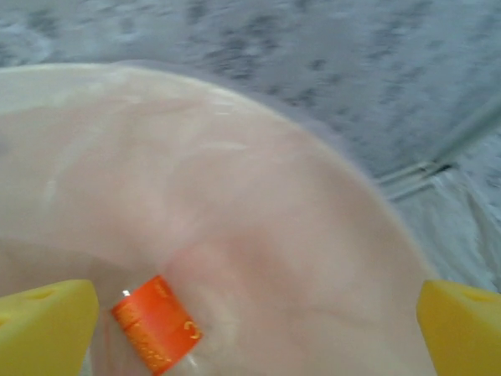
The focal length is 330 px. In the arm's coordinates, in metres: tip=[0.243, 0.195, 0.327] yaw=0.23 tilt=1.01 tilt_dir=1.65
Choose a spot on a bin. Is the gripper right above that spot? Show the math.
Bin: at (297, 141)
Going straight down, the gripper lands at: (190, 351)
Error right in the picture: about 0.024 m
Error up in the picture: about 0.070 m
Picture right, in the arm's axes = (cos(yaw), sin(yaw)) = (cos(0.23), sin(0.23)) = (0.974, 0.228)
Picture up, in the arm's axes = (-sin(yaw), cos(yaw)) = (-0.228, 0.974)
Move = error right * picture right + error up * picture up = 0.024 * (0.974, 0.228) + 0.070 * (-0.228, 0.974) = (0.007, 0.074) m
New position = tip + move = (0.243, 0.195) + (0.007, 0.074) = (0.250, 0.269) m
Distance to move = sqrt(0.007^2 + 0.074^2) = 0.074 m
Lined up (within 0.02 m)? 0.074 >= 0.02, so no
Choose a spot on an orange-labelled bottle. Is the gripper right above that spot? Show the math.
Orange-labelled bottle: at (157, 324)
Going straight down, the gripper lands at: (190, 351)
Error right in the picture: about -0.033 m
Error up in the picture: about 0.021 m
Picture right, in the arm's axes = (cos(yaw), sin(yaw)) = (cos(0.23), sin(0.23)) = (0.974, 0.228)
Picture up, in the arm's axes = (-sin(yaw), cos(yaw)) = (-0.228, 0.974)
Move = error right * picture right + error up * picture up = -0.033 * (0.974, 0.228) + 0.021 * (-0.228, 0.974) = (-0.037, 0.013) m
New position = tip + move = (0.243, 0.195) + (-0.037, 0.013) = (0.206, 0.208) m
Distance to move = sqrt((-0.037)^2 + 0.013^2) = 0.039 m
Lined up (within 0.02 m)? 0.039 >= 0.02, so no
